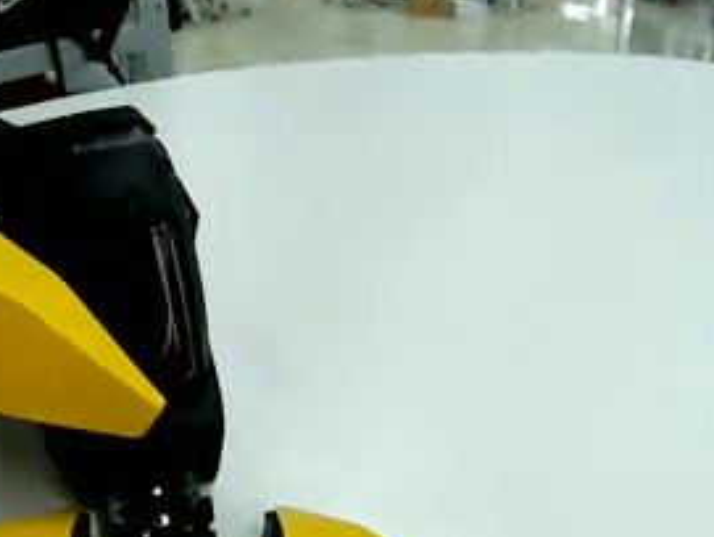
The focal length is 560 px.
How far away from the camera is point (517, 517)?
15.7cm

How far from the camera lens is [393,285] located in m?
0.246

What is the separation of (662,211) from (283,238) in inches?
9.70

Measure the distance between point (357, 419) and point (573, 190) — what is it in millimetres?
226

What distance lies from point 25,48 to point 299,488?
3.416ft

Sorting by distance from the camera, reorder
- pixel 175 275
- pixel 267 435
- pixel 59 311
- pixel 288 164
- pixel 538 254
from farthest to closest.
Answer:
pixel 288 164 > pixel 538 254 > pixel 267 435 > pixel 175 275 > pixel 59 311

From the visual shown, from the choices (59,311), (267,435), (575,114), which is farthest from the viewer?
(575,114)

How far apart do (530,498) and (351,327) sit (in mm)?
98

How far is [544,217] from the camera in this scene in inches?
12.08

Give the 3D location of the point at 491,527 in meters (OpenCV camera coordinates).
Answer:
(0.045, 0.077, 0.154)

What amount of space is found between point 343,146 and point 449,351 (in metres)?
0.196

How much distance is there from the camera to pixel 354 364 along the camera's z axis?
8.08 inches

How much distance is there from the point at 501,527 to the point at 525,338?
0.088 metres

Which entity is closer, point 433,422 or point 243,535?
point 243,535

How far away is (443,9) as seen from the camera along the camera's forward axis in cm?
408.6

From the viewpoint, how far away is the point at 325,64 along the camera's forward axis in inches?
21.60

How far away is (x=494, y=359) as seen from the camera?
0.213 m

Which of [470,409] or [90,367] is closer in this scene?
[90,367]

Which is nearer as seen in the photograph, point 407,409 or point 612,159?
point 407,409

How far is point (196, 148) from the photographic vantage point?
1.172 ft

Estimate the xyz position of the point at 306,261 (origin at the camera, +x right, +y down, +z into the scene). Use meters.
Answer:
(-0.023, -0.003, 0.255)

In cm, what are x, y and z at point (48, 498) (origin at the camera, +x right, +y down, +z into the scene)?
(-8.7, 7.2, 13.9)

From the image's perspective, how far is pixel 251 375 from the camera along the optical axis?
19.6cm
